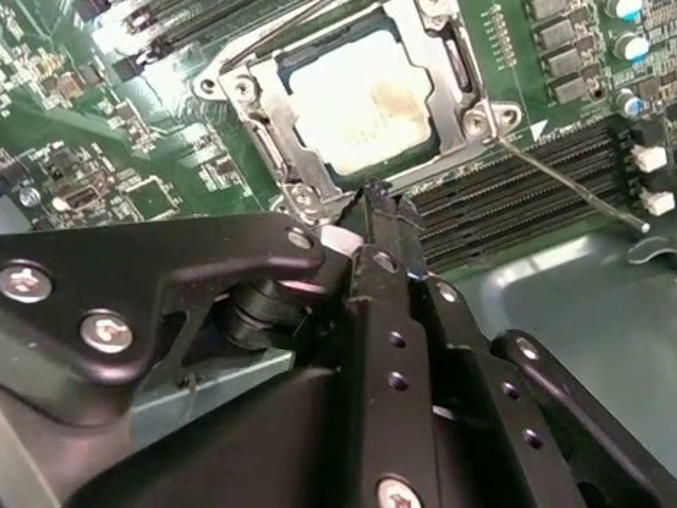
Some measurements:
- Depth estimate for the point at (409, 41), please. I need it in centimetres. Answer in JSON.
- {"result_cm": 18.9}
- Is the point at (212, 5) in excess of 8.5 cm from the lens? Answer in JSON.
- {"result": true}
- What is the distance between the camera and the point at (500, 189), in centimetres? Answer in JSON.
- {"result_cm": 22.5}
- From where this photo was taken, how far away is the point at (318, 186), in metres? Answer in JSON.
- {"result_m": 0.217}
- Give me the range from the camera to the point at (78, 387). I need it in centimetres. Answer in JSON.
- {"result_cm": 6.4}
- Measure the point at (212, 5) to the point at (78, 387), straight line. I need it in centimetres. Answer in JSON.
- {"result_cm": 15.6}
